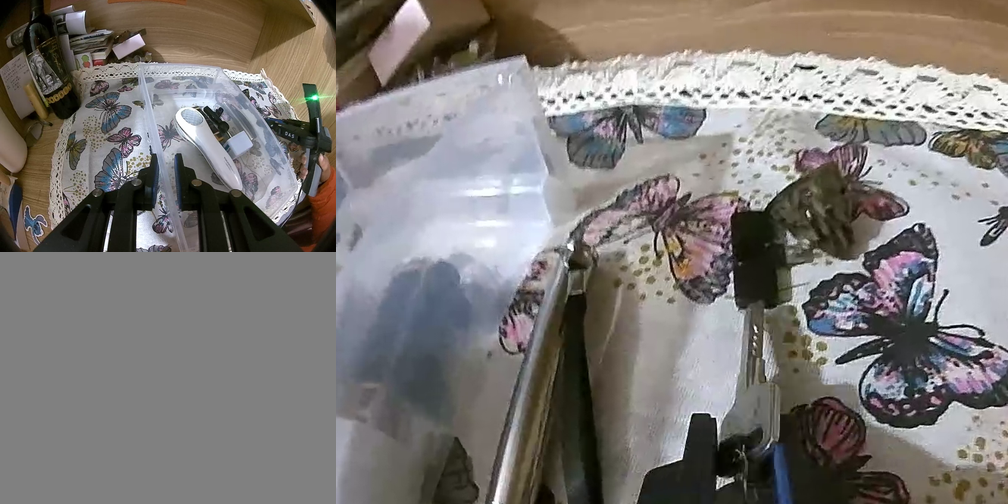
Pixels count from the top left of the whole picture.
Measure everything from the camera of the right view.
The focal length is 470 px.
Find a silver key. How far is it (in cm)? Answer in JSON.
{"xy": [753, 376], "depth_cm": 13.1}
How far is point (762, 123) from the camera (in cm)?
22.0
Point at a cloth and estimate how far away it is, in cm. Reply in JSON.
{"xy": [976, 421], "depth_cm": 12.8}
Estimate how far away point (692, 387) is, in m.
0.146
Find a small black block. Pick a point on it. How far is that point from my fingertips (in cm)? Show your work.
Where the fingertips would meet: at (741, 447), depth ≈ 12.9 cm
Small black block: at (753, 262), depth ≈ 17.1 cm
Ahead = object depth - fingertip depth = 17.1 - 12.9 = 4.2 cm
Right of the fingertips ≈ 0.5 cm
Down from the fingertips ≈ -5.7 cm
Total distance = √(ahead² + right² + down²) = √(4.2² + 0.5² + (-5.7)²) = 7.1 cm
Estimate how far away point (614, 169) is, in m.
0.216
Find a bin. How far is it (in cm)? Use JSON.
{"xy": [371, 285], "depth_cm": 18.7}
